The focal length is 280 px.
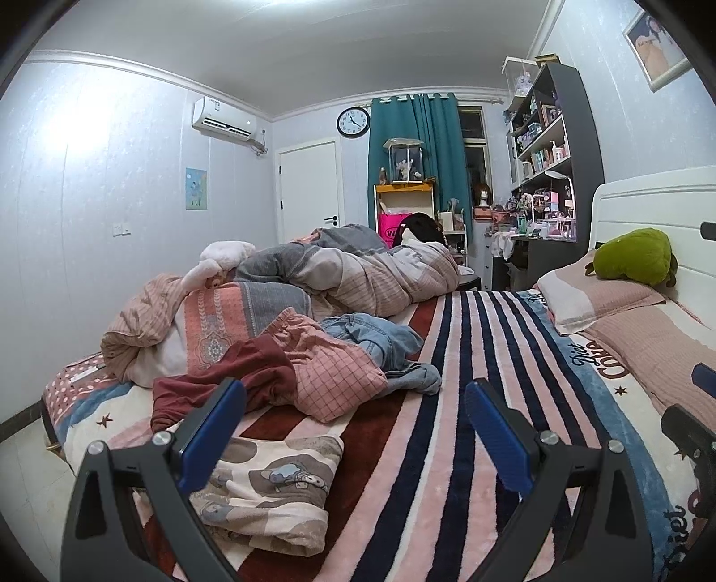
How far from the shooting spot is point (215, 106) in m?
2.018

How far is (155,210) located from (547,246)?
9.394ft

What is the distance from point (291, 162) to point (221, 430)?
3.798 meters

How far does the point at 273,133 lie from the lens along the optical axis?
3219 millimetres

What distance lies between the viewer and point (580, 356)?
1.779 feet

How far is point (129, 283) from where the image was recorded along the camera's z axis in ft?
5.224

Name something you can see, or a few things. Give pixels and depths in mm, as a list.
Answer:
- dark red garment [257,367]: 458 mm

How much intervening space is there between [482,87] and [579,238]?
2.365m

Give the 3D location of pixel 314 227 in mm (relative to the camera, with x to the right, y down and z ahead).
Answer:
(-524, -952, 3401)

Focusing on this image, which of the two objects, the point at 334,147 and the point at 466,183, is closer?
the point at 466,183

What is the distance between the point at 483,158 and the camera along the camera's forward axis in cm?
260.6

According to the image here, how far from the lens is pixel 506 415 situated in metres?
0.082

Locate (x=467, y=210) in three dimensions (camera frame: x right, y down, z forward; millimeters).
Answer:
(1199, -979, 2656)

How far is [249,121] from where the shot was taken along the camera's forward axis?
8.376 feet

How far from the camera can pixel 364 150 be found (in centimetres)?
295.6

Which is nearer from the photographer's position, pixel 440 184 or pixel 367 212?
pixel 440 184

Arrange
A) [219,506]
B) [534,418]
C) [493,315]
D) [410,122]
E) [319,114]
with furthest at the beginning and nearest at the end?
[319,114] > [410,122] > [493,315] > [534,418] > [219,506]

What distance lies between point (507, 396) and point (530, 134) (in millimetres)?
2266
